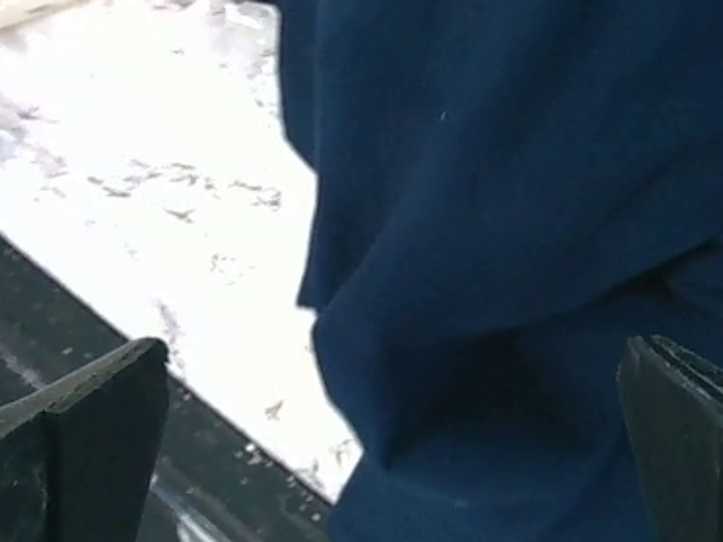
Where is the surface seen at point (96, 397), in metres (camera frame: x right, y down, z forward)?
(-0.040, 0.019, 0.119)

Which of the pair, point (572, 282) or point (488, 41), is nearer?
point (488, 41)

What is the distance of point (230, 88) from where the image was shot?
0.333m

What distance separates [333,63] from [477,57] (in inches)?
1.57

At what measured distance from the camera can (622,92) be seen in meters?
0.153

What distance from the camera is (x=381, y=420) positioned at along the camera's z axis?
0.652 feet

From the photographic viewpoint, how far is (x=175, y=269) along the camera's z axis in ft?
1.227

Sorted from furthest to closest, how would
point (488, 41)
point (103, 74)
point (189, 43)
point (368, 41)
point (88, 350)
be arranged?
point (88, 350)
point (103, 74)
point (189, 43)
point (368, 41)
point (488, 41)

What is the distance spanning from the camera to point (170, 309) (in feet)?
1.251

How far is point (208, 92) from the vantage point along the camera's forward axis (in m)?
0.340

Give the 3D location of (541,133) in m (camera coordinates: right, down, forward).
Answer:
(0.037, -0.028, 0.155)

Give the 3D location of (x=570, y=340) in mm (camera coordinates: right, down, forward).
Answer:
(57, 19, 205)

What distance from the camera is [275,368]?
13.78 inches

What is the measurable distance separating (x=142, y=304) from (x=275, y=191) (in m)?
0.108

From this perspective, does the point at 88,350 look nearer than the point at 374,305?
No

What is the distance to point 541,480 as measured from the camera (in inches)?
8.38

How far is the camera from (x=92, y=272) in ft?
1.345

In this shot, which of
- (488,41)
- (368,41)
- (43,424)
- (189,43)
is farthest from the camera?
(189,43)

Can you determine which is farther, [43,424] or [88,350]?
[88,350]

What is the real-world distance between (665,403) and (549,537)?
129 millimetres

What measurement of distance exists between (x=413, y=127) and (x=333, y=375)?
0.068 metres

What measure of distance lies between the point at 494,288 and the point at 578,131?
41mm

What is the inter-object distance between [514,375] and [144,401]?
0.111 metres
